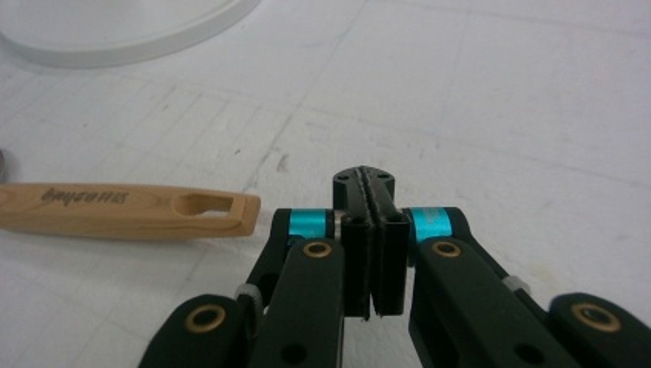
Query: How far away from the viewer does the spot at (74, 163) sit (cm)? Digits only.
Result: 16.8
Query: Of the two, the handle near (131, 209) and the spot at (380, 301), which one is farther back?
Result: handle near (131, 209)
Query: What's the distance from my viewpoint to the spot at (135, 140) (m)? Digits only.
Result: 0.175
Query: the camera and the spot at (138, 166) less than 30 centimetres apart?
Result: Yes.
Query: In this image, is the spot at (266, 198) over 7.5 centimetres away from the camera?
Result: Yes.
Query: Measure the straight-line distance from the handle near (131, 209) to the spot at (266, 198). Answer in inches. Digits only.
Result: 2.1
